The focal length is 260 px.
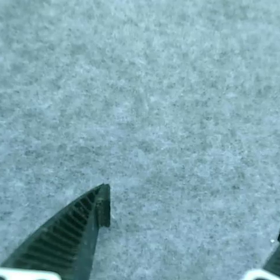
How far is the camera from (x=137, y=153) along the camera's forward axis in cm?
12.9

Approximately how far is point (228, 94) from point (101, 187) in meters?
0.082

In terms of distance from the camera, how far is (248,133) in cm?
14.1

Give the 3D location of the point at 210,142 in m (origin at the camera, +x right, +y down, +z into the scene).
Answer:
(0.036, 0.001, 0.137)

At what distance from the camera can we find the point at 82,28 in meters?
0.129

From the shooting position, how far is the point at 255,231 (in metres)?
0.137

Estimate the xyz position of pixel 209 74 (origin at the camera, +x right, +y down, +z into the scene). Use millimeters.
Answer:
(37, -34, 140)

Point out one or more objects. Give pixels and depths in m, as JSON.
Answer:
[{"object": "grey carpet", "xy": [124, 87], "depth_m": 0.130}]

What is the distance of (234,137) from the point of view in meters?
0.139

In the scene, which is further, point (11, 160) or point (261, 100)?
point (261, 100)

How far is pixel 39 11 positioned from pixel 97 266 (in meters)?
0.123

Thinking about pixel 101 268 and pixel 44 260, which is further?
pixel 101 268

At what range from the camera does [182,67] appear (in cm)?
13.7

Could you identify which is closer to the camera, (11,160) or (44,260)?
(44,260)

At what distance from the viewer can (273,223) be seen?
0.139 metres

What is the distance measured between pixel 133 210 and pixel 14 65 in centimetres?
8.9

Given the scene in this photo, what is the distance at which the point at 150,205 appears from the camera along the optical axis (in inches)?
5.07
